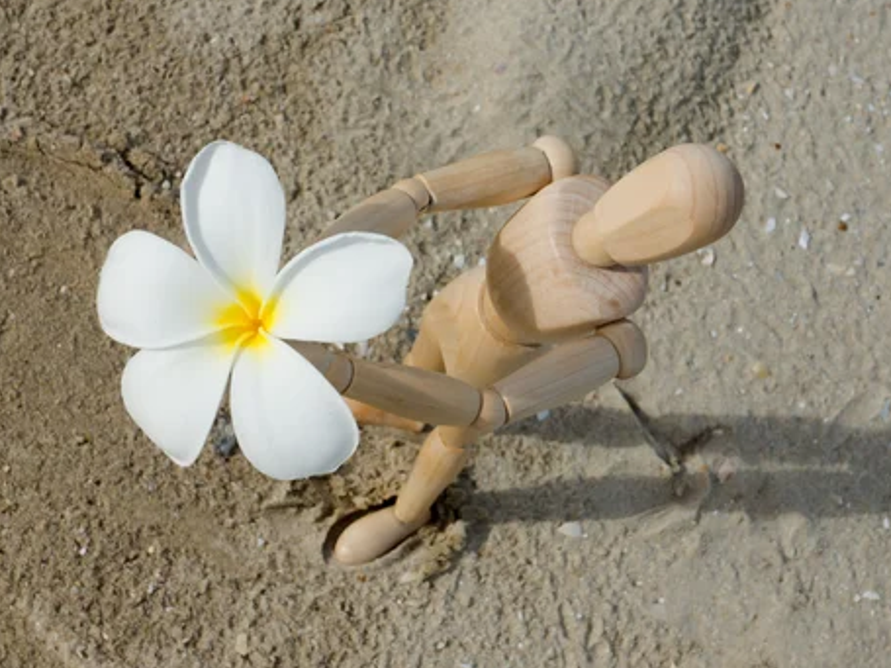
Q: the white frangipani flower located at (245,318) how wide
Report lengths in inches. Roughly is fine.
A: approx. 3in
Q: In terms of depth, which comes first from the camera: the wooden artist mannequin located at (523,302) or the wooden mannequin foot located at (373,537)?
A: the wooden artist mannequin
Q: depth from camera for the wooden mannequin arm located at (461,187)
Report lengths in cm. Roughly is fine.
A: approx. 45cm
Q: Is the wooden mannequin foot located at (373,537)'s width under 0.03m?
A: yes
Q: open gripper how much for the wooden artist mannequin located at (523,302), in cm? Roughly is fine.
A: approx. 7cm
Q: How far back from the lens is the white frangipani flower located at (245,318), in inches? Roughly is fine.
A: approx. 15in
